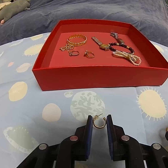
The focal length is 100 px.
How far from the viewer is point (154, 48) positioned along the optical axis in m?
0.187

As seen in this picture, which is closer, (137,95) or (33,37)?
(137,95)

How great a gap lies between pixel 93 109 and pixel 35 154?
0.107 m

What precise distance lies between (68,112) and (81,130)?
0.058 metres

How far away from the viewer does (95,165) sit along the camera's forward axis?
9.8 cm

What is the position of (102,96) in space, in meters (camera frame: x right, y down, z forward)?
(0.029, 0.020, 0.163)

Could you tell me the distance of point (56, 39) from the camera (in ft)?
0.860

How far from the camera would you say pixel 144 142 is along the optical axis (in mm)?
112

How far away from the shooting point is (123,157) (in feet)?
0.190

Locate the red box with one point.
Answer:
(100, 79)

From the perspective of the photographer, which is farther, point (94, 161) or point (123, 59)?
point (123, 59)

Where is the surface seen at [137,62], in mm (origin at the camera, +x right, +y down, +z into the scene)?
(122, -53, 213)

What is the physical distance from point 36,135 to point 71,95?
0.273 feet

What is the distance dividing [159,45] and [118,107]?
36.7 cm

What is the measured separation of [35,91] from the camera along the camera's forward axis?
168 mm

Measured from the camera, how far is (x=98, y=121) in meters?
0.136

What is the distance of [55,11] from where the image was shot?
62.4 cm

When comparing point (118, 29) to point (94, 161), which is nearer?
point (94, 161)
